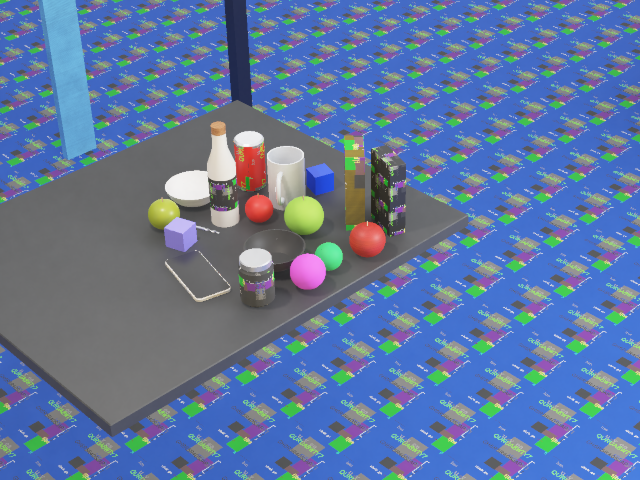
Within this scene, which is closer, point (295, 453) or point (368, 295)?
point (295, 453)

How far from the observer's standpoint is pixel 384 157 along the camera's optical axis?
252.4cm

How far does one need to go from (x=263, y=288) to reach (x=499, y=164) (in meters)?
2.233

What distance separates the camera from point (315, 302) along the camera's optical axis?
2.403 m

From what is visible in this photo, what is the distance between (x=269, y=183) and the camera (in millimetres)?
2669

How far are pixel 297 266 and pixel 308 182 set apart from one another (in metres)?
0.391

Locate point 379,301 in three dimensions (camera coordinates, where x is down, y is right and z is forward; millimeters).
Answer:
(188, 182, 3776)

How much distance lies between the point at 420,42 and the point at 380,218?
2.829 metres

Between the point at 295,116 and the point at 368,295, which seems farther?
the point at 295,116

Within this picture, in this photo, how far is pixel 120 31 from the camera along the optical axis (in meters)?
5.472

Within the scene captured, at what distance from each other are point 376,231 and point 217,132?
0.382 meters

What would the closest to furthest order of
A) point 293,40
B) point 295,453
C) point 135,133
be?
point 295,453 → point 135,133 → point 293,40

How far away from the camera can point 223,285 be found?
8.015 ft

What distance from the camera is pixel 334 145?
15.026 feet

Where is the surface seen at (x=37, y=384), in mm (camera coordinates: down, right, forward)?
(408, -798, 3492)

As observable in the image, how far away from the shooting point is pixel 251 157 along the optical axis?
2.694 m

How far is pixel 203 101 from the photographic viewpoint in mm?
4898

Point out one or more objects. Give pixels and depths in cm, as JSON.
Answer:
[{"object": "box", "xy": [388, 190], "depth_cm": 252.7}]
